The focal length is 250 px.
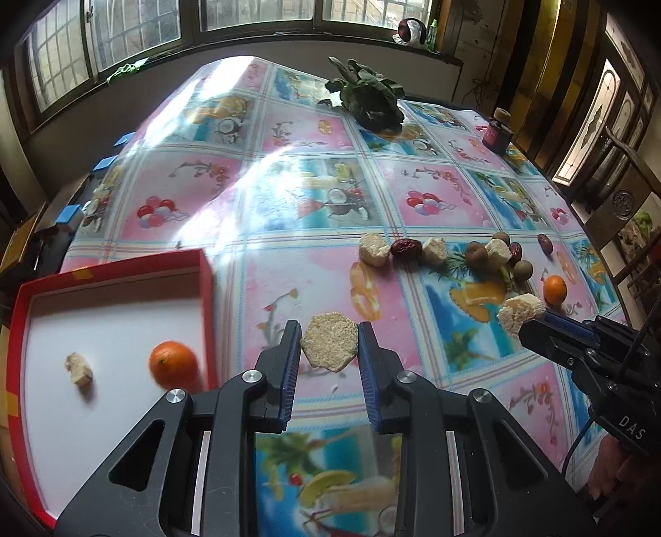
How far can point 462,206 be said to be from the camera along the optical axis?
27.7 centimetres

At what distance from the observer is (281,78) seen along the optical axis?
0.386m

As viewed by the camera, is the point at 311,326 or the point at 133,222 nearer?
the point at 311,326

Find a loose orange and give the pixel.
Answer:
[555,289]

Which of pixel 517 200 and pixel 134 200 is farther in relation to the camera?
pixel 517 200

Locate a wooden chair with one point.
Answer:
[620, 207]

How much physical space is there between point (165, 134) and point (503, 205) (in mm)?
483

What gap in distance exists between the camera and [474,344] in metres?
0.181

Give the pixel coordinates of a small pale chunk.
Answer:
[79,369]

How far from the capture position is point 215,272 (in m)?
0.204

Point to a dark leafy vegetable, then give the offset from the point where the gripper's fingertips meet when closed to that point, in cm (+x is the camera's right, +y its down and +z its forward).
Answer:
(370, 99), offset (7.1, -31.6, 21.8)

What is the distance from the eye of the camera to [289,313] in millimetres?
188

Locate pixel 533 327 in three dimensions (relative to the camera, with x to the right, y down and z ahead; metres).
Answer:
(0.125, 0.035, 0.113)

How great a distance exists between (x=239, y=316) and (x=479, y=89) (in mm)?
1684

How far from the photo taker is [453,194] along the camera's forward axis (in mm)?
288

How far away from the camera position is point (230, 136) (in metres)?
0.295

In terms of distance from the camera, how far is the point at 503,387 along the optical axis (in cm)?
15.9

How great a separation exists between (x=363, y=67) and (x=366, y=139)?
19.8cm

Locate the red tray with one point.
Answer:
(207, 273)

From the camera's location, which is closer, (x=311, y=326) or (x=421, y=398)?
(x=421, y=398)

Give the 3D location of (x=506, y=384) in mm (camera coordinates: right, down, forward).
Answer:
(151, 97, 160)

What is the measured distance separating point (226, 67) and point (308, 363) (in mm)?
521

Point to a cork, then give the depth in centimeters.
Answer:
(502, 115), 34.2 centimeters
